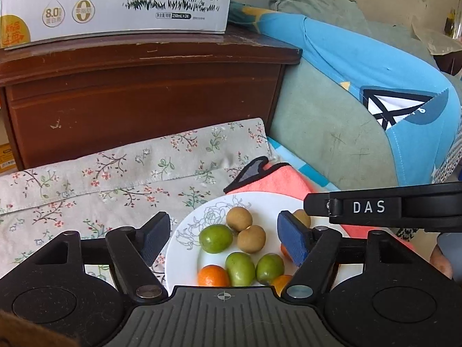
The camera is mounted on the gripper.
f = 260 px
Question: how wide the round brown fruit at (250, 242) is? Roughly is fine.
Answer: A grasp on the round brown fruit at (250, 242) requires a jaw opening of about 3 centimeters.

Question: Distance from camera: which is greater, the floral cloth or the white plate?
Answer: Looking at the floral cloth and the white plate, the one further back is the floral cloth.

